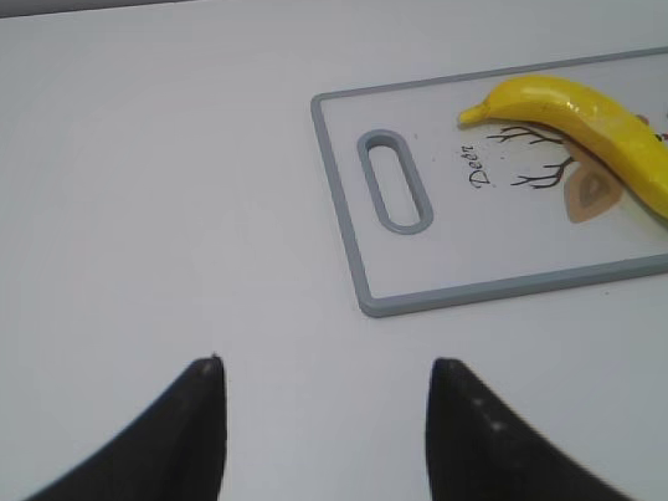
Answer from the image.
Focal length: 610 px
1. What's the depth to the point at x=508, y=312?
Its depth is about 15.7 inches.
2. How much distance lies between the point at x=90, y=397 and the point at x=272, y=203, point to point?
My estimate is 7.3 inches.
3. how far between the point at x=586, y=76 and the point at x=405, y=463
About 15.0 inches.
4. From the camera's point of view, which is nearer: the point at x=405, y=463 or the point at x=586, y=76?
The closer one is the point at x=405, y=463.
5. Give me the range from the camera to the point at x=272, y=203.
Its depth is about 18.2 inches.
